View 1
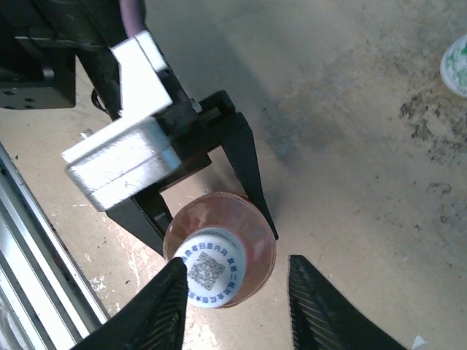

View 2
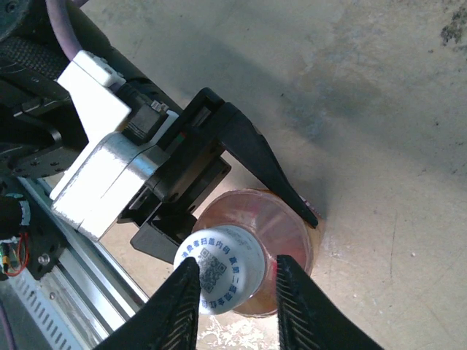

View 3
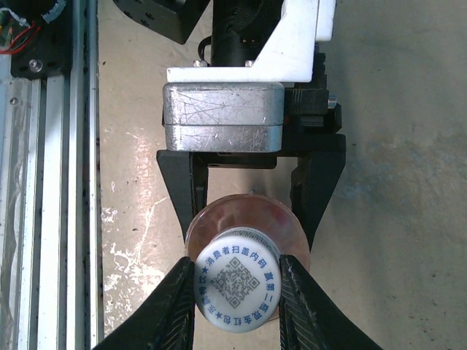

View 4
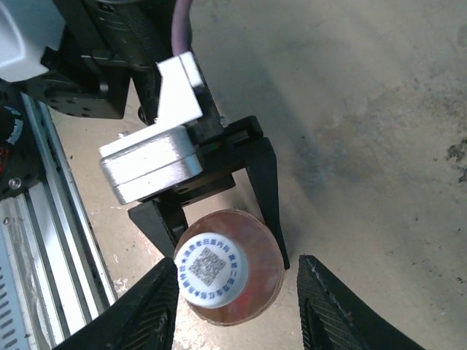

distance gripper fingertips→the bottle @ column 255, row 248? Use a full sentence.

From the end effector fingertips to the bottle @ column 255, row 248 it is 6.4 cm.

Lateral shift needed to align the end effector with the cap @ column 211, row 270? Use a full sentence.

In the left-right direction, the cap @ column 211, row 270 is displaced from the claw by 1.1 cm to the left.

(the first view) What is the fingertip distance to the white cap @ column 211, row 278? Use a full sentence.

The straight-line distance between the gripper tips and the white cap @ column 211, row 278 is 2.9 cm.

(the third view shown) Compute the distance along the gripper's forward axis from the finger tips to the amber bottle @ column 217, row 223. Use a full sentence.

The approach-axis offset between the TCP and the amber bottle @ column 217, row 223 is 3.9 cm.

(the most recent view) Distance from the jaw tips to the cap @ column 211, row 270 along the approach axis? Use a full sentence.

Ignoring sideways offset, the cap @ column 211, row 270 is ahead of the fingertips along the approach axis by 1.5 cm.

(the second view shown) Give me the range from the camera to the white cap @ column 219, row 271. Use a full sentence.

The white cap @ column 219, row 271 is at a depth of 9.8 cm.

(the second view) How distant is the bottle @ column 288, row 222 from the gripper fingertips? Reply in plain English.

Straight-line range from the fingertips to the bottle @ column 288, row 222: 5.7 cm.

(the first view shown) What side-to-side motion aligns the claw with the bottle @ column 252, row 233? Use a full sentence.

The side-to-side move that centers the gripper on the bottle @ column 252, row 233 is 0.8 cm to the right.

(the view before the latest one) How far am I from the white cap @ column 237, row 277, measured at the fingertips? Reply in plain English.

Distance from the fingertips to the white cap @ column 237, row 277: 0.7 cm.

